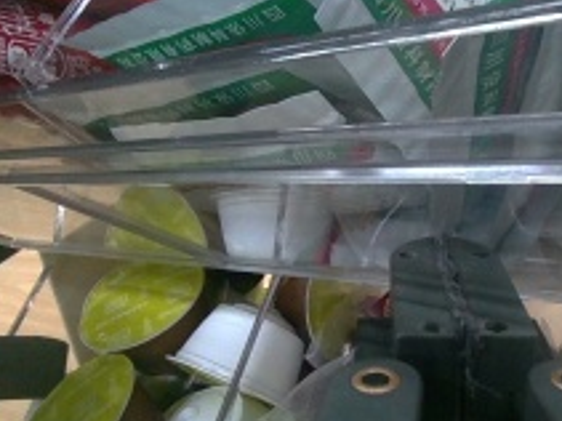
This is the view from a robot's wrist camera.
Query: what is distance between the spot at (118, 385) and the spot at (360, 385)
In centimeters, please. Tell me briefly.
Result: It comes to 16.7cm.
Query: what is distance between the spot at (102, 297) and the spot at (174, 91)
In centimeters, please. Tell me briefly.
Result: It comes to 15.4cm.
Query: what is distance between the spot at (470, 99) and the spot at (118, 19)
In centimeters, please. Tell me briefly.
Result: It comes to 8.3cm.
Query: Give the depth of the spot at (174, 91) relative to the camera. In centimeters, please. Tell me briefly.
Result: Roughly 12.3cm from the viewpoint.
